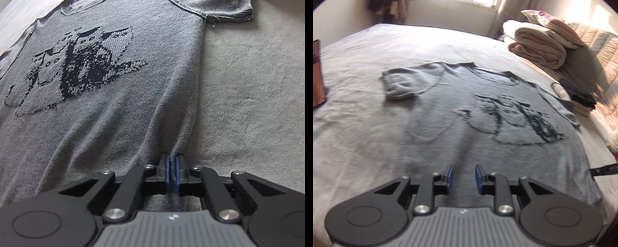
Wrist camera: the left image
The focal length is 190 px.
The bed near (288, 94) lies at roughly 6 inches from the camera.
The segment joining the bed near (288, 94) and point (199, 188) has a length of 5 inches.
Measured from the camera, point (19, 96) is 11 inches away.
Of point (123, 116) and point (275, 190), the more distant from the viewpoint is point (123, 116).
